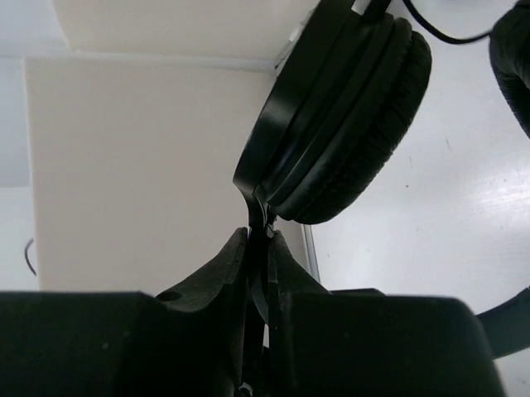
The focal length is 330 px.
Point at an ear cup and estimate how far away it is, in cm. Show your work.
Pixel: (341, 186)
Endpoints: (316, 223), (429, 51)
Span in the image = √((429 - 316)² + (223 - 51)²) = 206 px
True span ≈ 6.4 cm
Distance = focal length · true span / span in the image = 330 · 6.4 / 206 = 10.3 cm
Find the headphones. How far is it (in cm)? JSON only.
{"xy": [339, 111], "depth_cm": 9.4}
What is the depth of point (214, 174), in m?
0.782
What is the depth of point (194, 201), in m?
0.751
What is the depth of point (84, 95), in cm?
69.2
